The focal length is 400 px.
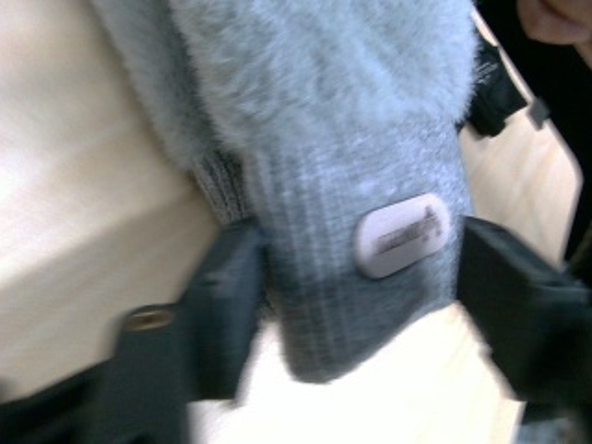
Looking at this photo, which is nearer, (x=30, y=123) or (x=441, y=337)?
(x=30, y=123)

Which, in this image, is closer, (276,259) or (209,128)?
(276,259)

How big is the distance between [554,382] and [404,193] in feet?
0.207

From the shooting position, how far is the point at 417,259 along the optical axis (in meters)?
0.116

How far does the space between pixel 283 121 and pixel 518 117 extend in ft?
1.059

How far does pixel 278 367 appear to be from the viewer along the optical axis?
0.147m

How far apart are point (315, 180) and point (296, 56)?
33 mm

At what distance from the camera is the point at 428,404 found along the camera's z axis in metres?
0.179

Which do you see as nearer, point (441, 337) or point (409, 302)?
point (409, 302)

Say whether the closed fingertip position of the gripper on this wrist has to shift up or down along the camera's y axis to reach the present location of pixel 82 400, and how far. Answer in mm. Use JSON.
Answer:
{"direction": "down", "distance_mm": 21}

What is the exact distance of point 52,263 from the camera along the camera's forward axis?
0.121 m

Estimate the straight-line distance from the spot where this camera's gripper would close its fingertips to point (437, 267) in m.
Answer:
0.027

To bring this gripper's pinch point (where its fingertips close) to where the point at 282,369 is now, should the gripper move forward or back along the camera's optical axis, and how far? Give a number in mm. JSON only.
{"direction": "forward", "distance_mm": 35}

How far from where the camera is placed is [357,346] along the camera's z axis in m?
0.122

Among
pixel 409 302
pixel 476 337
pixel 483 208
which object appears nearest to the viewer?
pixel 409 302

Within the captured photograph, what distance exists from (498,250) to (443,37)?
7.2 centimetres

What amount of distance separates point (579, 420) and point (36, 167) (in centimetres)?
14.8

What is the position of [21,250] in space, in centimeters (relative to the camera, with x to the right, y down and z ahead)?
(-7.6, 0.8, 11.8)

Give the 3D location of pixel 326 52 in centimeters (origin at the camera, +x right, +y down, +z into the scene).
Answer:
(0.9, -4.7, 11.0)

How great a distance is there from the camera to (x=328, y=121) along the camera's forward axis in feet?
0.370

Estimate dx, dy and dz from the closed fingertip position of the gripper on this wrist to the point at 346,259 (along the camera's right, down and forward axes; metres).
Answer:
(-0.003, 0.004, 0.004)

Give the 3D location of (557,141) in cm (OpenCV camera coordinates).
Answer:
(26.6, -8.2, 38.7)

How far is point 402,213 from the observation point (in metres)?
0.119

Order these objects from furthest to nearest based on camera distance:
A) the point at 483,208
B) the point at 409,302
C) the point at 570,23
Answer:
the point at 483,208 → the point at 570,23 → the point at 409,302

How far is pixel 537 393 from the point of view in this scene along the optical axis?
2.89 inches

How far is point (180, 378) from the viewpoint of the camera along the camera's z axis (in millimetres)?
53

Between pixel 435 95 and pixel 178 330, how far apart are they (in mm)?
101
